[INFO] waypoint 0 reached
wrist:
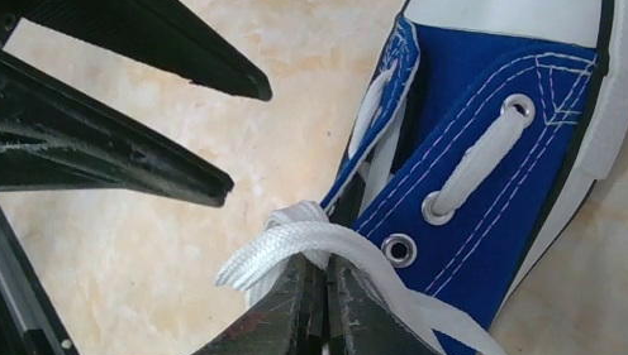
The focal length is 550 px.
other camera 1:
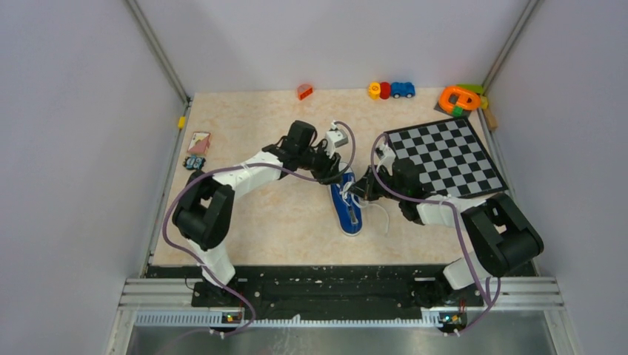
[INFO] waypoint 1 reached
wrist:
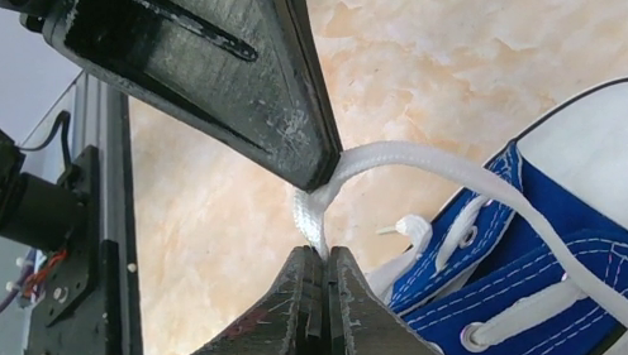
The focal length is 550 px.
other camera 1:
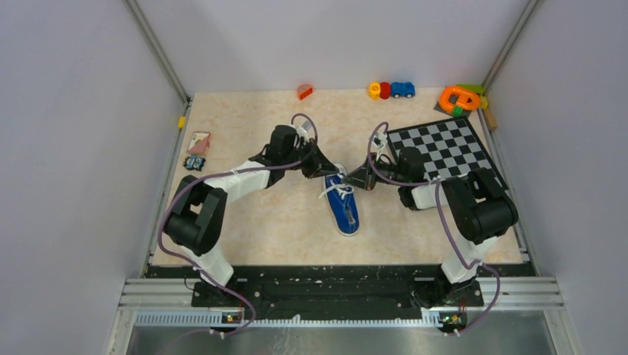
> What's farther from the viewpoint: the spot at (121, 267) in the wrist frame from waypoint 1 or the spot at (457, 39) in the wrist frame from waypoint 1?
The spot at (121, 267) in the wrist frame from waypoint 1.
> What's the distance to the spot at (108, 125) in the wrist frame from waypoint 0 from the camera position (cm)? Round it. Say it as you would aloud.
Twelve centimetres.
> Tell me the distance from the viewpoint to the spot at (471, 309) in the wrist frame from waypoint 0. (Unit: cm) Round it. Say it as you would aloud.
Fifteen centimetres.
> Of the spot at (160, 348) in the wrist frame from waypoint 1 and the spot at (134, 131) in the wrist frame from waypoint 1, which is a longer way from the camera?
The spot at (134, 131) in the wrist frame from waypoint 1.
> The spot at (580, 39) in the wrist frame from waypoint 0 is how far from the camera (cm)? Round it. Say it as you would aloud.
Fourteen centimetres.
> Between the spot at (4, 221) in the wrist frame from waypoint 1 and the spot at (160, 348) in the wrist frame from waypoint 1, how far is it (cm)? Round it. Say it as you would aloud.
Twenty-one centimetres.
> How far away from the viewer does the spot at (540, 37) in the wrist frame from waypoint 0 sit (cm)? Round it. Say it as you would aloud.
Fifteen centimetres.
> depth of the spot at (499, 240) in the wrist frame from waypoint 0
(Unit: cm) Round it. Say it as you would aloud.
Fifteen centimetres.
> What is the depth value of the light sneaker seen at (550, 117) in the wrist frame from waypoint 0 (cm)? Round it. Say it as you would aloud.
Fourteen centimetres.
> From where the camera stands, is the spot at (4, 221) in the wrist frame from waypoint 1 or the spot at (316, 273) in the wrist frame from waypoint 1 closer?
The spot at (316, 273) in the wrist frame from waypoint 1.
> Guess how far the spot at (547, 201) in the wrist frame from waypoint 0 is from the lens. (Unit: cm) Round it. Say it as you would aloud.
Fifteen centimetres.
